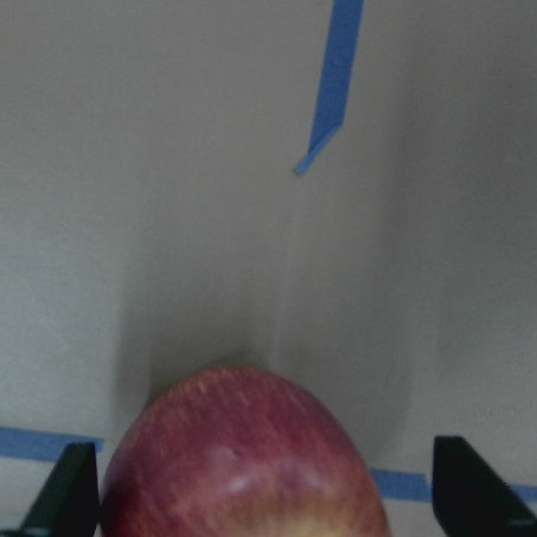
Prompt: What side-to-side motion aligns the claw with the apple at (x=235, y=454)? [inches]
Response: Laterally, the apple at (x=235, y=454) lies away from the gripper tips by 0.3 inches left.

